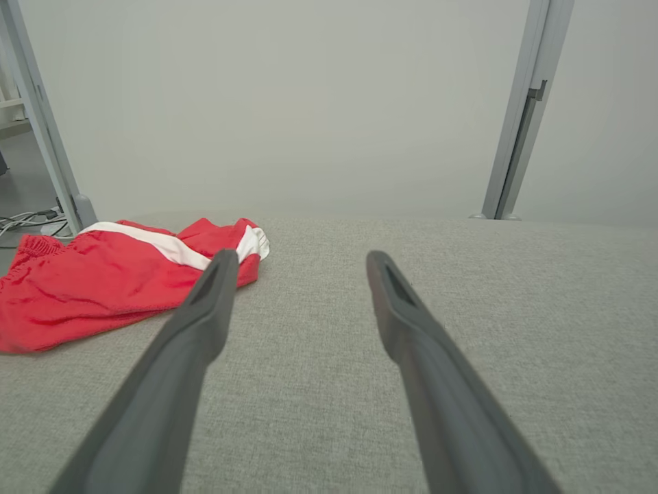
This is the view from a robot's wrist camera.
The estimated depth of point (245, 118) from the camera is 68 centimeters.
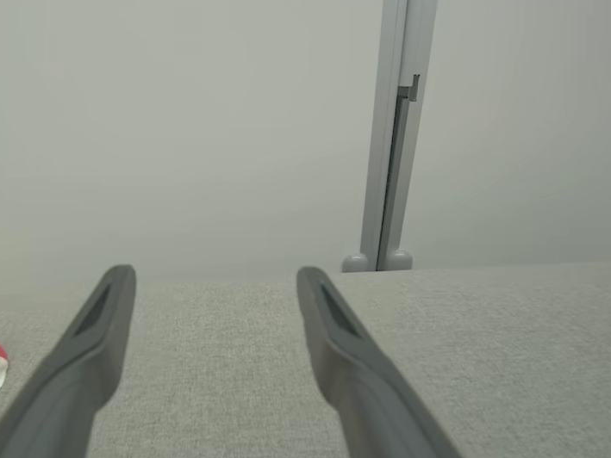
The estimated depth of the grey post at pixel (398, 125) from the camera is 64 centimeters.
